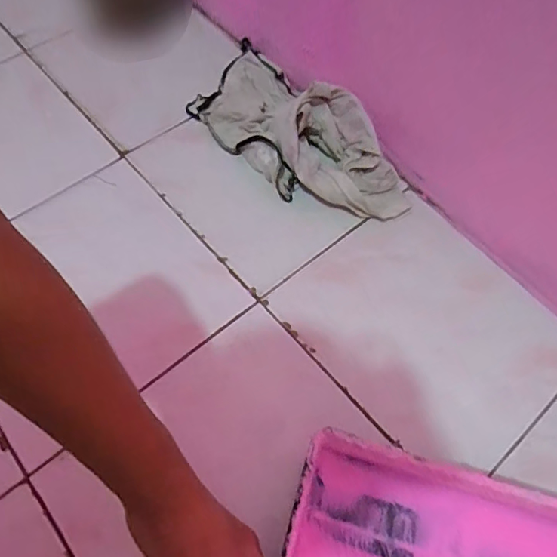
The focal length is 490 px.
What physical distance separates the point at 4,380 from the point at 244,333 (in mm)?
320

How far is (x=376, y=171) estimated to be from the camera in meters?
0.633

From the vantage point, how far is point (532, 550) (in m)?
0.451

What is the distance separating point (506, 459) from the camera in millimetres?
488

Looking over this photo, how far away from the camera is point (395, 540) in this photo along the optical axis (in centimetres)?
45.3

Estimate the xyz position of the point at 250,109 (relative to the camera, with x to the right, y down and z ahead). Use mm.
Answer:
(-41, -244, 700)

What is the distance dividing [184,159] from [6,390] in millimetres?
485

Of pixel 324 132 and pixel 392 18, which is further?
pixel 392 18

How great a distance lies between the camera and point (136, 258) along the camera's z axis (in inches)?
24.89

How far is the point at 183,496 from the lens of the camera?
32.6cm

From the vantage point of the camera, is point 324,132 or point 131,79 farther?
point 131,79

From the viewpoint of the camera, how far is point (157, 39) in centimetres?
80.0

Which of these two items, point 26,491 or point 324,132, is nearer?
point 26,491

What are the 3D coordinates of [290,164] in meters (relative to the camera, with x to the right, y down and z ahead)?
(0.015, -0.147, 0.631)

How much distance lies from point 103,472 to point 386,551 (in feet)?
0.923

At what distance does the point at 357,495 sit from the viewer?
1.555 feet

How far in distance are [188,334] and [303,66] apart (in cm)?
59.8

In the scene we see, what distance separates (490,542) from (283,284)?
0.333 metres

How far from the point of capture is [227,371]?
0.536 metres

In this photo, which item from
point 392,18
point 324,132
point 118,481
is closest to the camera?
point 118,481

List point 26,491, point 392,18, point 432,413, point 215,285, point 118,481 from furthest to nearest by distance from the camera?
point 392,18 > point 215,285 > point 432,413 > point 26,491 > point 118,481

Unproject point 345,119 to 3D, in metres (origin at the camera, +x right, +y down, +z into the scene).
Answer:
(0.088, -0.209, 0.640)

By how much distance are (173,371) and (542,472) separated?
39.3cm
